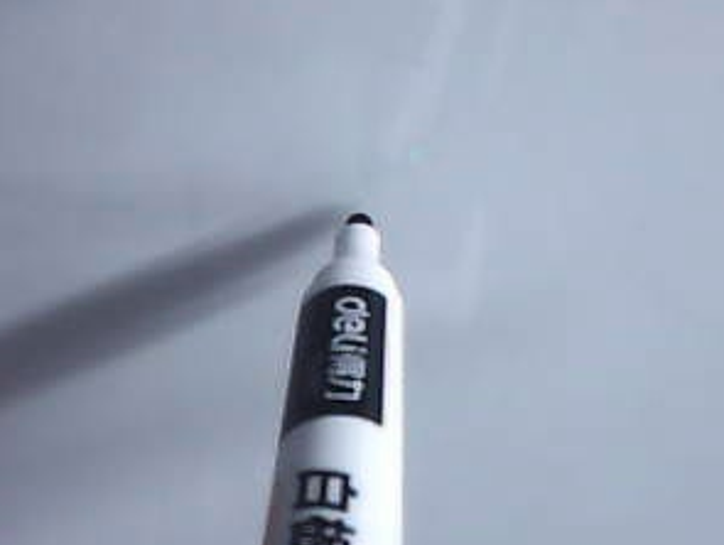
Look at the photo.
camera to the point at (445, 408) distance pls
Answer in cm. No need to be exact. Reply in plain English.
The point at (445, 408) appears at a camera distance of 22 centimeters.
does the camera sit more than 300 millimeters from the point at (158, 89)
no
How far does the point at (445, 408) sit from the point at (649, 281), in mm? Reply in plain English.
Taking depth into account, the point at (649, 281) and the point at (445, 408) are 48 millimeters apart.
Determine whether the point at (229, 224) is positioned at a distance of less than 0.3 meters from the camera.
yes
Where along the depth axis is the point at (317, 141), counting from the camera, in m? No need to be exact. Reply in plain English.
The point at (317, 141) lies at roughly 0.19 meters from the camera.
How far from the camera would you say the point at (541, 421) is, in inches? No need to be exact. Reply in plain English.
The point at (541, 421) lies at roughly 9 inches from the camera.
